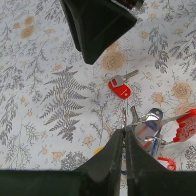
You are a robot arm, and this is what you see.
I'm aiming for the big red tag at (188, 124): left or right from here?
right
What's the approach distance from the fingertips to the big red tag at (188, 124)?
0.9 in
